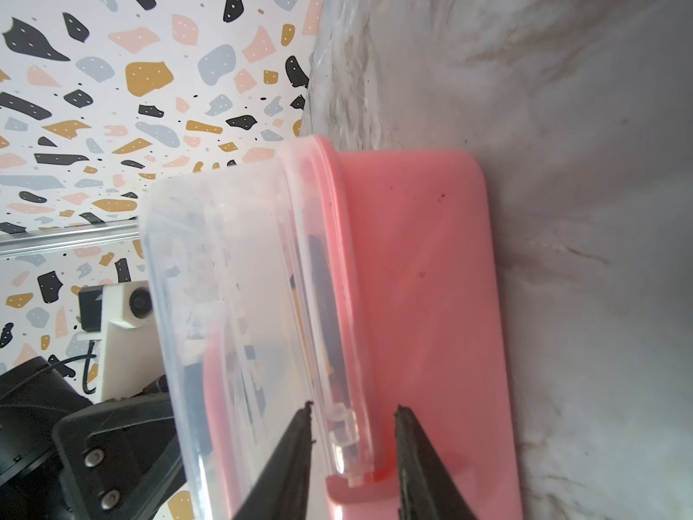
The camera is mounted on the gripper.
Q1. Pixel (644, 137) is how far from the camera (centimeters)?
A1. That's 7.5 cm.

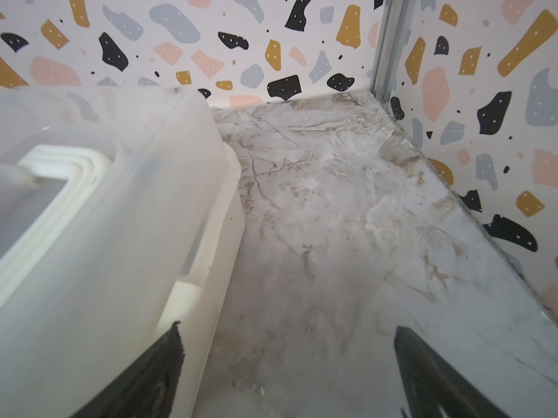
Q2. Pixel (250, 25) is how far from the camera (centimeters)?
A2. That's 34.0 cm.

